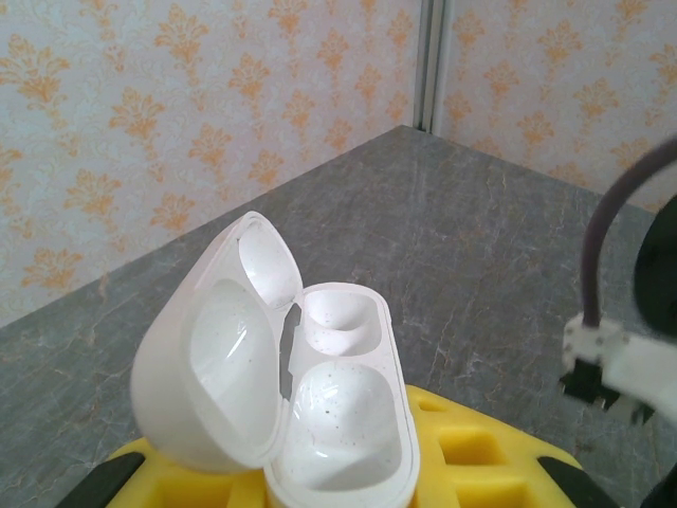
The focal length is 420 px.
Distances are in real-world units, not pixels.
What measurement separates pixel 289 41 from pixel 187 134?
0.579 ft

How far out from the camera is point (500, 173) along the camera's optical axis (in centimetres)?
61.4

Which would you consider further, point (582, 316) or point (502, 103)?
point (502, 103)

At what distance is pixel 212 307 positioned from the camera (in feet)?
0.21

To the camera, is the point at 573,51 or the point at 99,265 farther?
the point at 573,51

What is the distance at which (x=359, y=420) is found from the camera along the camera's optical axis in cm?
6.9

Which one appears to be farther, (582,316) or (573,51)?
(573,51)

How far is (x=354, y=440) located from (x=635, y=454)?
0.35 metres

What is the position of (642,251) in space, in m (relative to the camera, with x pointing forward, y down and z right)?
(0.152, -0.001, 0.114)

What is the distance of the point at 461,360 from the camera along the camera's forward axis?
0.38m

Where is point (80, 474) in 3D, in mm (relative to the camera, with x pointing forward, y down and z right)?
(315, 168, -193)

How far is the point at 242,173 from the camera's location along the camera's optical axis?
56.1 centimetres

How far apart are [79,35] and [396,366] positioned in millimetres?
437

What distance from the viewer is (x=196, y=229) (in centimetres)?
54.5

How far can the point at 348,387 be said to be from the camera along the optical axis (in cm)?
7.3

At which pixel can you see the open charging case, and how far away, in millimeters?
(318, 414), 70 millimeters

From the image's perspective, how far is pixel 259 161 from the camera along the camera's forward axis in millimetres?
573

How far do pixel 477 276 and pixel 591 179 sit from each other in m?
0.32
